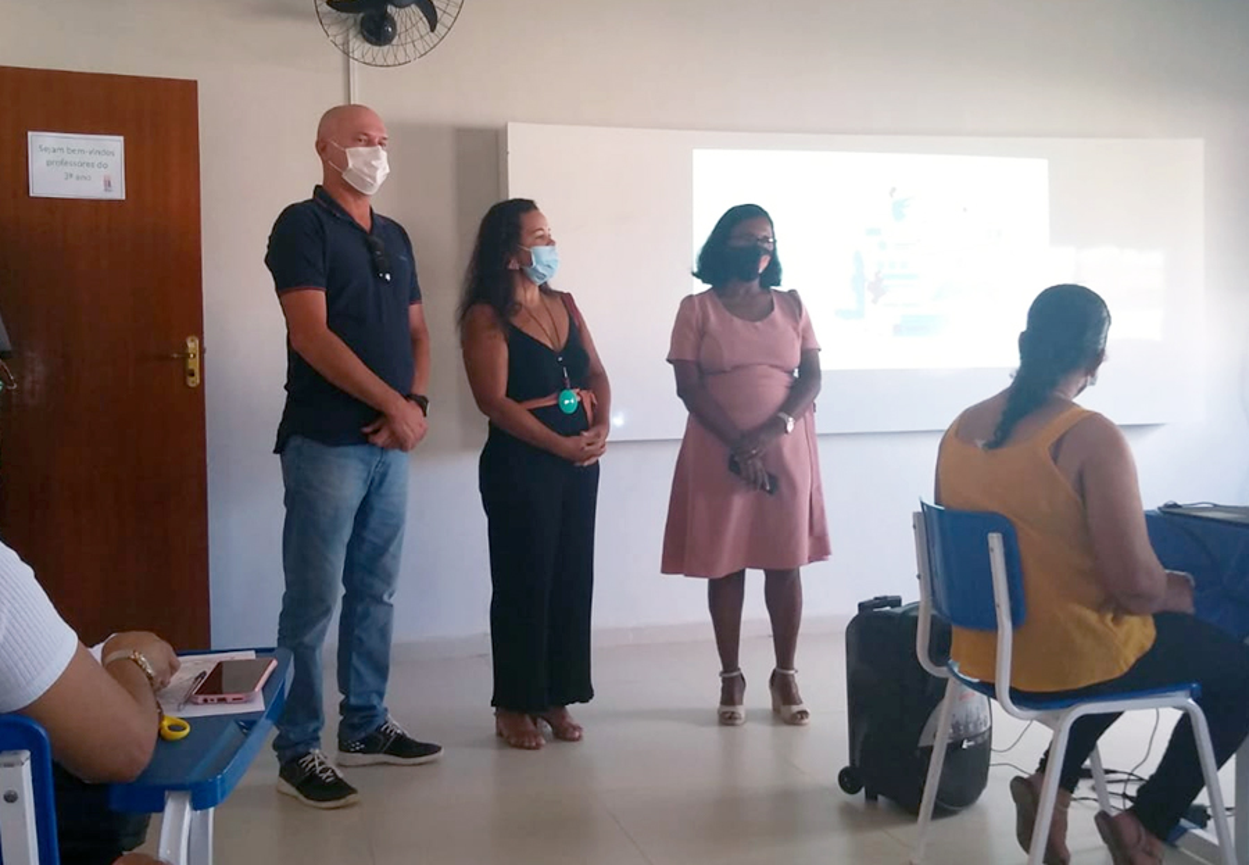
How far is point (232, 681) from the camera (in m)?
1.447
